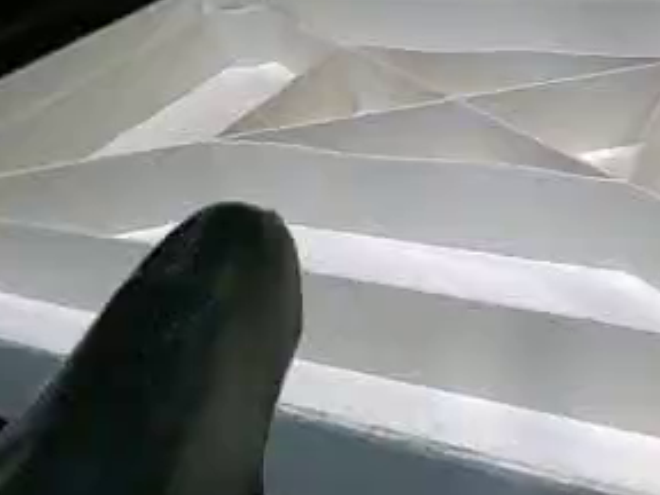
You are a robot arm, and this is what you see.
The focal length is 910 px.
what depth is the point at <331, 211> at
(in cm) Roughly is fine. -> 35 cm
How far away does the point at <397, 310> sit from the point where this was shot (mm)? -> 241 mm
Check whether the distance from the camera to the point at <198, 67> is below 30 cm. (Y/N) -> N
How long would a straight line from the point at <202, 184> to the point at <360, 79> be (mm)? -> 139 mm
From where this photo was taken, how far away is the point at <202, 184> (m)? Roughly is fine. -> 0.37 m
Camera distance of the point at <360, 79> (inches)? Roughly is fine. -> 19 in
